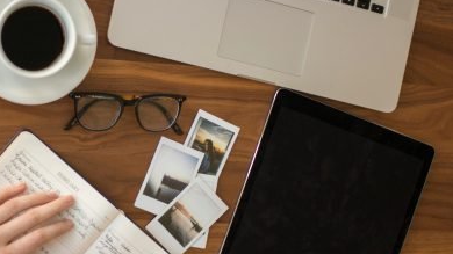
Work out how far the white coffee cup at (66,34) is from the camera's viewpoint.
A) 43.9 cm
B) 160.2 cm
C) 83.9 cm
C)
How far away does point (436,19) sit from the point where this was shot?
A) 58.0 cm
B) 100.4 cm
B)
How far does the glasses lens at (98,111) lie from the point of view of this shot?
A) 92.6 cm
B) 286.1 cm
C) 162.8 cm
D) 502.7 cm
A)
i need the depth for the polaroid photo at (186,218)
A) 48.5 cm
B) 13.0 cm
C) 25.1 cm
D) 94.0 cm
D)
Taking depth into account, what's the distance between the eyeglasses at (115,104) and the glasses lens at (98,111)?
2.3 cm
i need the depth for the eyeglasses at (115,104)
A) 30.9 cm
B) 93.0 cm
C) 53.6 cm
B)
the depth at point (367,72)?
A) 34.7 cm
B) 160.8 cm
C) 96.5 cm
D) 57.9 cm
C)
